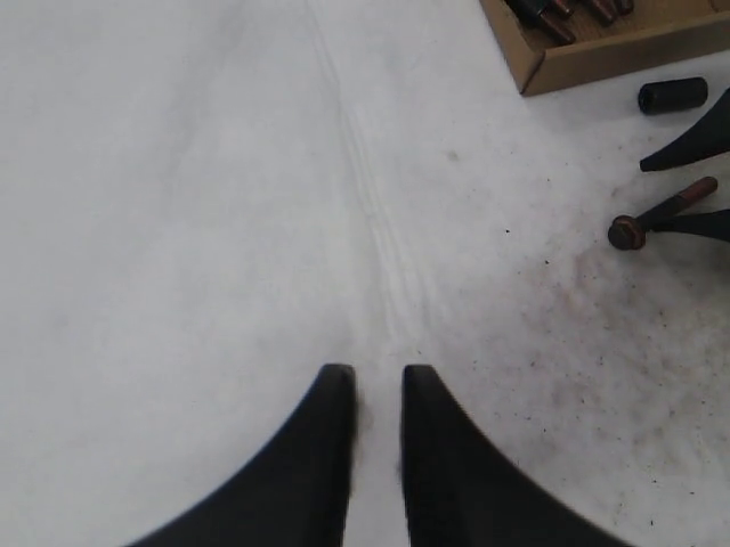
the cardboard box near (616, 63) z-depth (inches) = 13.3
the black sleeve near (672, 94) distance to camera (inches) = 13.0
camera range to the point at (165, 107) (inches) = 13.2
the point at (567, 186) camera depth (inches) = 12.8
